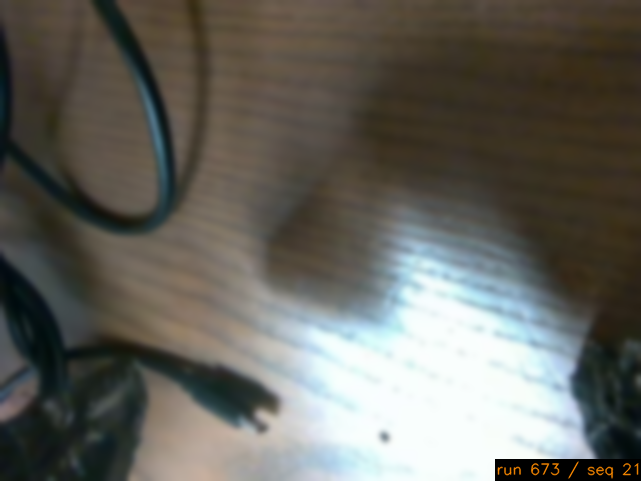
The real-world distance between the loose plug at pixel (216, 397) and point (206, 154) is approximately 0.08 metres.
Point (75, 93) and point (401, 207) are 0.11 metres apart.
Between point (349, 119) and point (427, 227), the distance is 0.03 metres.
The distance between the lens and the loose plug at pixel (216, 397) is 0.14 metres.
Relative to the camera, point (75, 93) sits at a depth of 0.14 metres.
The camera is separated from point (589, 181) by 0.08 metres.
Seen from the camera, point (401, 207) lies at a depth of 0.10 metres.
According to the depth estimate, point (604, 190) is 0.08 metres from the camera.
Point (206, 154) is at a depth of 0.12 metres.
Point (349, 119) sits 0.10 metres from the camera.
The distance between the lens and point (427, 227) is 0.10 metres.
